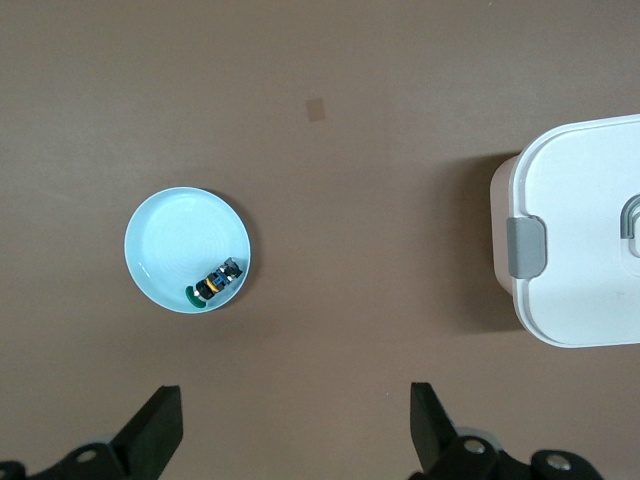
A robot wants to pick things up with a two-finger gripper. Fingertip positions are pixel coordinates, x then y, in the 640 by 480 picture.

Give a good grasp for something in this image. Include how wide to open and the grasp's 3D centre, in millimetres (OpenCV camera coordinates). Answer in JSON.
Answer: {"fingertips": [[199, 272], [218, 312]], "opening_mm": 67, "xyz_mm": [-169, 72, 574]}

